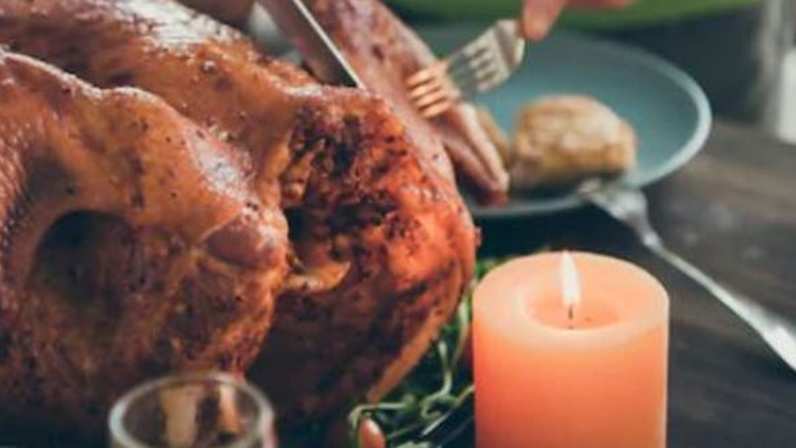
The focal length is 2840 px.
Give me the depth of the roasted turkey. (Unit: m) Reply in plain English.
Depth: 1.41m.
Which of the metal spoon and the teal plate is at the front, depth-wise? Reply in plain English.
It's the metal spoon.
